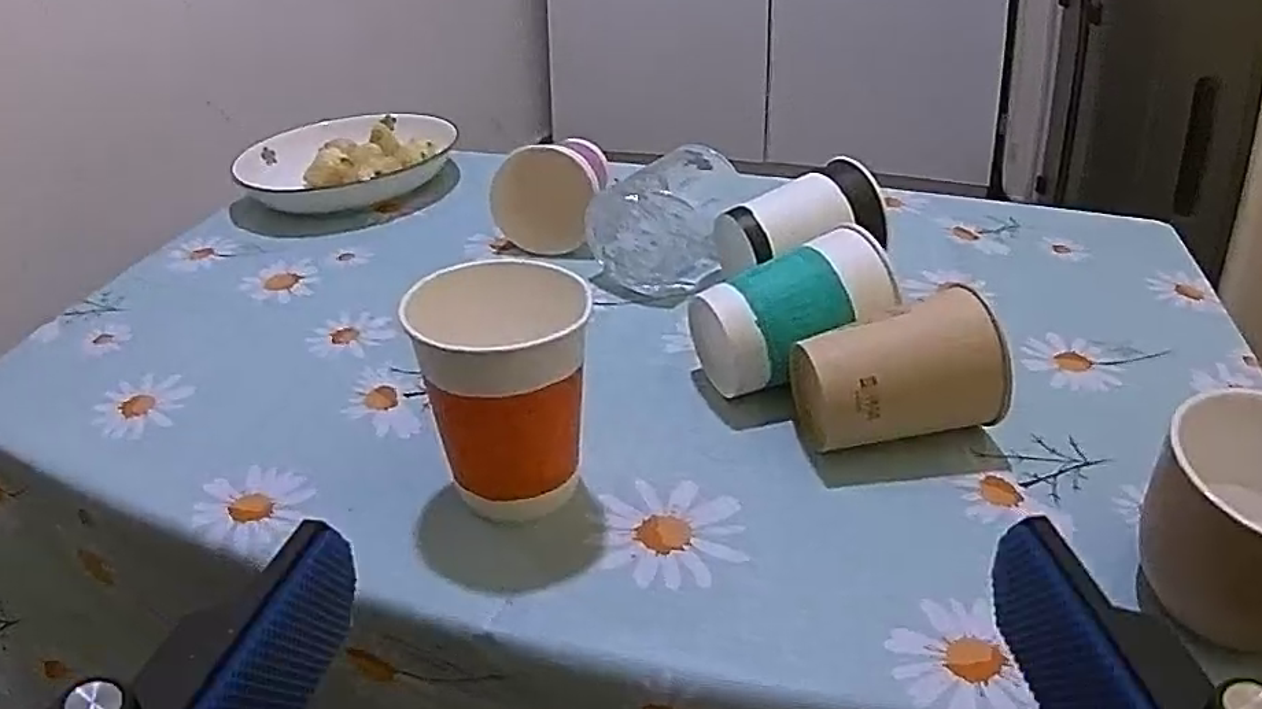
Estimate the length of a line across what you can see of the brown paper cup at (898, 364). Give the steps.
True size ≈ 5.3 cm
Edge pixels: (890, 317), (911, 435)
Apparent size = √((911 − 890)² + (435 − 317)²) = 120 px
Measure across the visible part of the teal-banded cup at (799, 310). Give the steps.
True size ≈ 10.4 cm
Edge pixels: (699, 357), (890, 268)
Apparent size = √((890 − 699)² + (357 − 268)²) = 211 px
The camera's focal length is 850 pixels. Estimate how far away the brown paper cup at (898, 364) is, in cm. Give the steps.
Depth = focal length × true size ÷ apparent size = 850 × 5.3 ÷ 120 = 37.5 cm
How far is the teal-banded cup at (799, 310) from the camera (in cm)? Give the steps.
Depth = focal length × true size ÷ apparent size = 850 × 10.4 ÷ 211 = 41.9 cm
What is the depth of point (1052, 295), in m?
0.51
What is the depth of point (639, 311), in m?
0.50
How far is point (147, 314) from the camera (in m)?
0.50
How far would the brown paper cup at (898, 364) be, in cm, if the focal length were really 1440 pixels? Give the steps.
Depth = focal length × true size ÷ apparent size = 1440 × 5.3 ÷ 120 = 63.6 cm
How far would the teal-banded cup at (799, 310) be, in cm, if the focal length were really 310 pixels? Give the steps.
Depth = focal length × true size ÷ apparent size = 310 × 10.4 ÷ 211 = 15.3 cm
